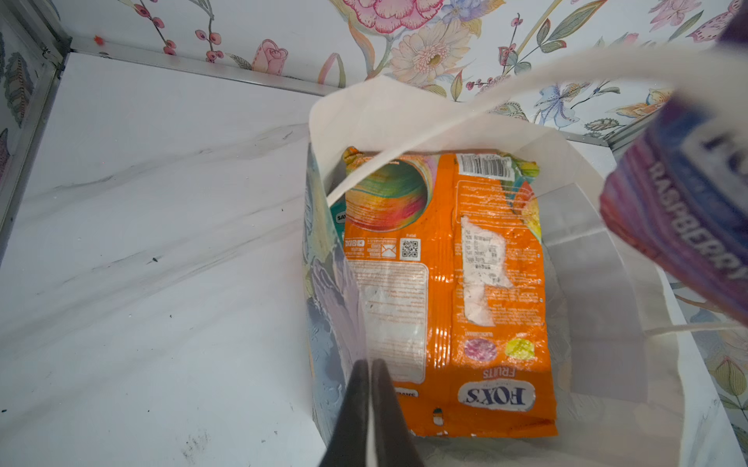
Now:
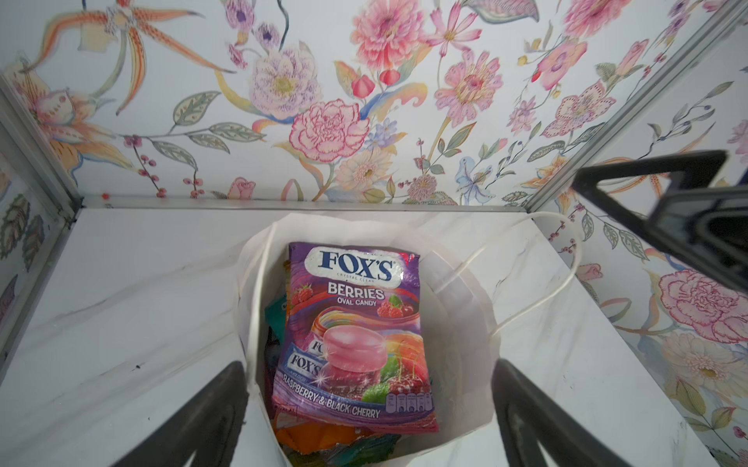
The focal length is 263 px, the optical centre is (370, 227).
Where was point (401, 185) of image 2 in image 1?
[470, 85]
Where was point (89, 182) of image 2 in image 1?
[76, 16]
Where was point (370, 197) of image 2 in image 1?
hidden
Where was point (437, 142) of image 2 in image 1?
[540, 24]
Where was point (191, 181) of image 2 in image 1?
[205, 35]
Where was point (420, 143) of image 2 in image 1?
[516, 21]
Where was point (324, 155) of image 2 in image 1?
[382, 21]
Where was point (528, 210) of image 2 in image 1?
[611, 146]
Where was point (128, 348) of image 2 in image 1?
[142, 237]
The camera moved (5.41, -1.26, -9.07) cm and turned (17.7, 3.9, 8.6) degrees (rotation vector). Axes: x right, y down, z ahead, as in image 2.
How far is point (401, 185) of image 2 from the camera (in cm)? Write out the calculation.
In image 1: (470, 85)
Lens distortion: small, but non-square pixels can throw off triangulation
Estimated depth ~ 69.7 cm
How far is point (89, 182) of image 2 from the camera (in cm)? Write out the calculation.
In image 1: (76, 16)
Lens distortion: small, but non-square pixels can throw off triangulation
Estimated depth ~ 45.9 cm
